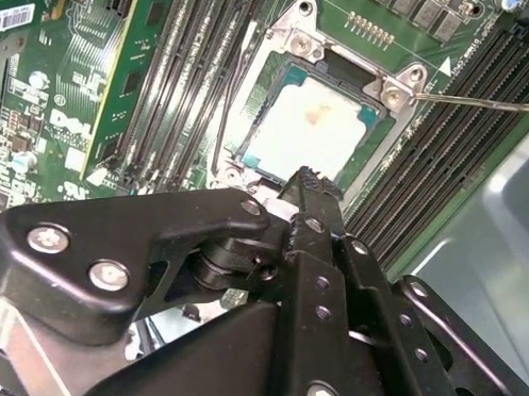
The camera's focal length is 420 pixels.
- how far away is the silvery cpu @ (x=309, y=128) from the camera in this shot
- 19.1cm
- How wide is the silvery cpu @ (x=309, y=128) where the fingers would close on it?
- 4.5cm
